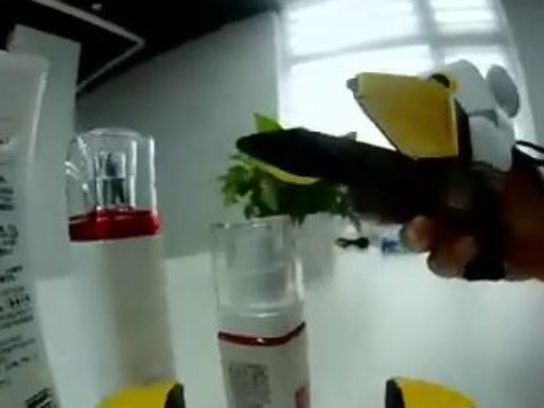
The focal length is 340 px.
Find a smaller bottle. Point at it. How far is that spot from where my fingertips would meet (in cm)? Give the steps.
Where the fingertips would meet: pixel (273, 360), depth ≈ 12.4 cm
Smaller bottle: pixel (263, 370), depth ≈ 11.1 cm
Ahead = object depth − fingertip depth = 11.1 − 12.4 = -1.3 cm
Right of the fingertips ≈ -0.3 cm
Down from the fingertips ≈ -0.2 cm
Straight-line distance = √(ahead² + right² + down²) = √((-1.3)² + (-0.3)² + (-0.2)²) = 1.3 cm
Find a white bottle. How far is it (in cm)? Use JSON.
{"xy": [116, 257], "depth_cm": 13.0}
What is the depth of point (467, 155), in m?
0.121
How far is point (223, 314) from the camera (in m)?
0.117
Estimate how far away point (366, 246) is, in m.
1.182
